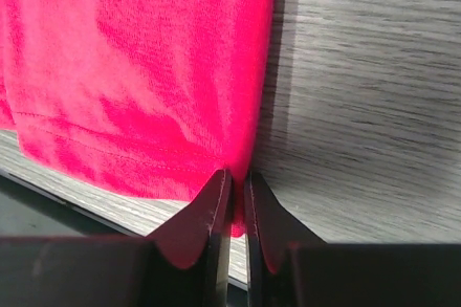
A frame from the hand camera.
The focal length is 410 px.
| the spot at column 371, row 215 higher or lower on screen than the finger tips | lower |
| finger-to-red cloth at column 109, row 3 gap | 7.8cm |
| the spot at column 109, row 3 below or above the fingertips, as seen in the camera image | above |
